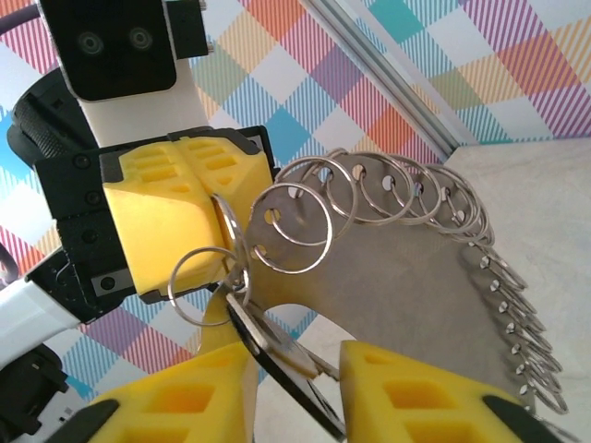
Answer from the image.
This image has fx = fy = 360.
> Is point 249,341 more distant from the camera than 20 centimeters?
nope
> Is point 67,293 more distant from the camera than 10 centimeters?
yep
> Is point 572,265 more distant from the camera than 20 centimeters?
yep
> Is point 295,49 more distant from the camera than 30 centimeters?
yep
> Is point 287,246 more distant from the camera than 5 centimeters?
yep
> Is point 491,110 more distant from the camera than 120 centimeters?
nope
